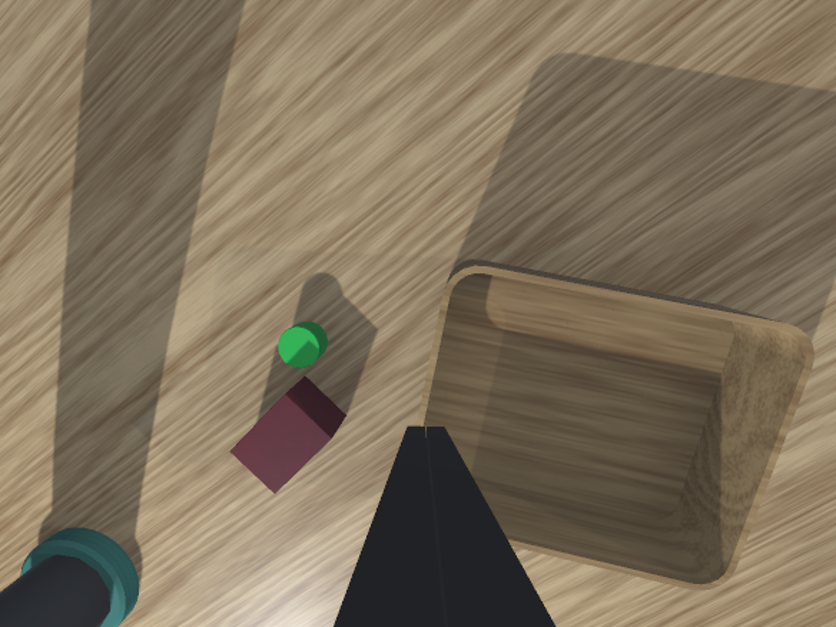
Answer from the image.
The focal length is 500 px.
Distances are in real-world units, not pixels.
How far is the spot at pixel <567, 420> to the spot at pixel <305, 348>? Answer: 6.9 inches.
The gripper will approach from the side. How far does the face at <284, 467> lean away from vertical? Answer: 90°.
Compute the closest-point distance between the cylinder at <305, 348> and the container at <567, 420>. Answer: 2.8 inches.
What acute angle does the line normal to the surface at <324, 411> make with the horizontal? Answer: 0°.
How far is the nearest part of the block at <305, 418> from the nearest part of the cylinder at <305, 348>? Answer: 0.4 inches.
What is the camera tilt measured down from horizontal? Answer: 80°.
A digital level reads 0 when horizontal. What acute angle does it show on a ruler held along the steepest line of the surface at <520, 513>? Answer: 90°.
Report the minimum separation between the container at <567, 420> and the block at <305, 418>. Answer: 2.0 inches.
